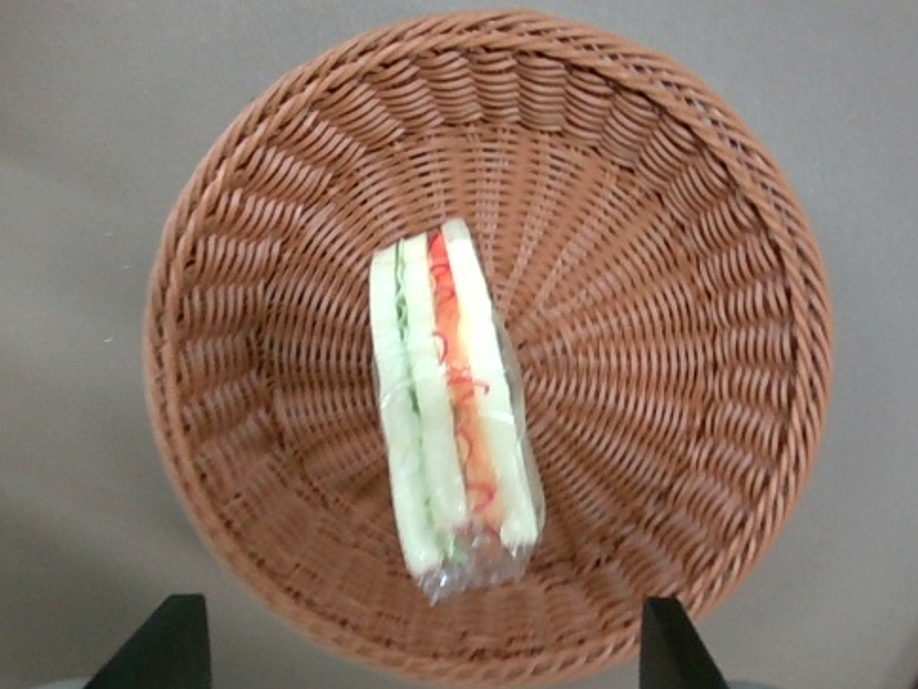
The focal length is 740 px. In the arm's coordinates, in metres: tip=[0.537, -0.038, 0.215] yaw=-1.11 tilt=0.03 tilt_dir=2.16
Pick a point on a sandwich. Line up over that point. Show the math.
Sandwich: at (452, 409)
Going straight down, the gripper lands at: (456, 473)
Offset right in the picture ≈ -0.003 m
Offset up in the picture ≈ 0.019 m
Picture right, in the arm's axes = (cos(yaw), sin(yaw)) = (cos(-1.11), sin(-1.11)) = (0.445, -0.896)
Picture up, in the arm's axes = (-sin(yaw), cos(yaw)) = (0.896, 0.445)
Move = offset right × picture right + offset up × picture up = -0.003 × (0.445, -0.896) + 0.019 × (0.896, 0.445) = (0.016, 0.011) m
Goal = tip + move = (0.537, -0.038) + (0.016, 0.011) = (0.553, -0.027) m
Length of the move = √(0.016² + 0.011²) = 0.019 m
Lined up already (within 0.02 m)? 0.019 < 0.02, so yes
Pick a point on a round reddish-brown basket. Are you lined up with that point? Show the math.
Round reddish-brown basket: at (670, 344)
Going straight down, the gripper lands at: (456, 473)
Offset right in the picture ≈ 0.097 m
Offset up in the picture ≈ 0.032 m
Picture right, in the arm's axes = (cos(yaw), sin(yaw)) = (cos(-1.11), sin(-1.11)) = (0.445, -0.896)
Picture up, in the arm's axes = (-sin(yaw), cos(yaw)) = (0.896, 0.445)
Move = offset right × picture right + offset up × picture up = 0.097 × (0.445, -0.896) + 0.032 × (0.896, 0.445) = (0.072, -0.073) m
Goal = tip + move = (0.537, -0.038) + (0.072, -0.073) = (0.609, -0.111) m
Length of the move = √(0.072² + (-0.073)²) = 0.103 m
Lined up (within 0.02 m)? 0.103 ≥ 0.02, so no
